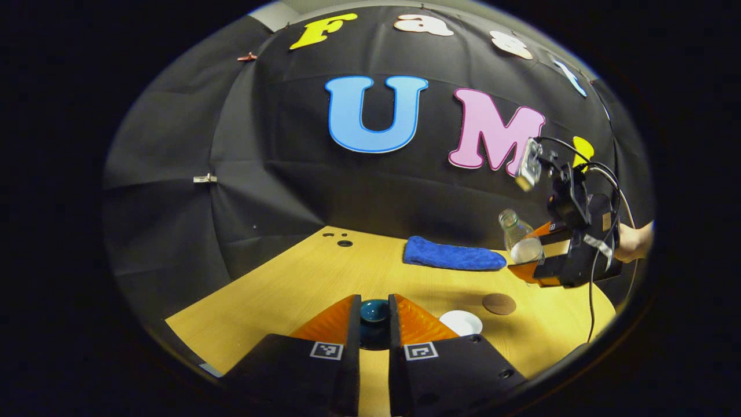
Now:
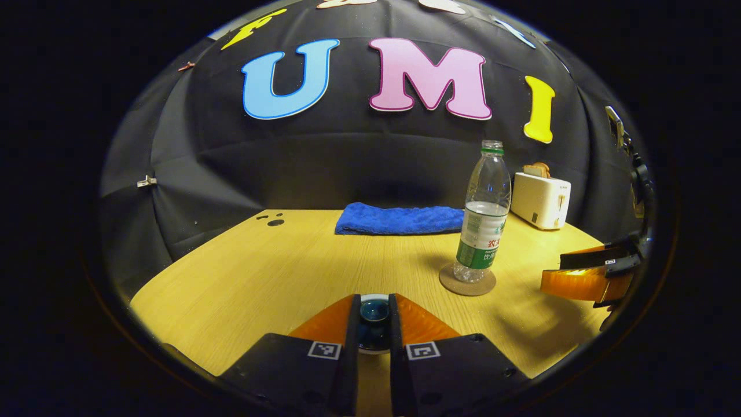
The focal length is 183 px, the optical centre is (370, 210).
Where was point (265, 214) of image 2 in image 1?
[330, 232]
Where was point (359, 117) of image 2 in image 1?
[436, 166]
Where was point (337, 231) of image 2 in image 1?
[405, 261]
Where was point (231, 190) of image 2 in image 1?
[298, 204]
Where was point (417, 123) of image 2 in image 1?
[481, 180]
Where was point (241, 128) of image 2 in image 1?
[322, 149]
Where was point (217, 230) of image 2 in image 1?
[274, 237]
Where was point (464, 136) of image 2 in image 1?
[514, 194]
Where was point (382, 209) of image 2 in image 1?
[437, 244]
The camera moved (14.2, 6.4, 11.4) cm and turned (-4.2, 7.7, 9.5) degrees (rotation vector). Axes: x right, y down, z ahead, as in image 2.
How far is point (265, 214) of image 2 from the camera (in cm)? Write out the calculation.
Match in image 1: (330, 232)
Lens distortion: too large to triangulate
Depth ~ 62.1 cm
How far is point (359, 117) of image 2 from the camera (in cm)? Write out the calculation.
Match in image 1: (436, 166)
Lens distortion: too large to triangulate
Depth ~ 45.0 cm
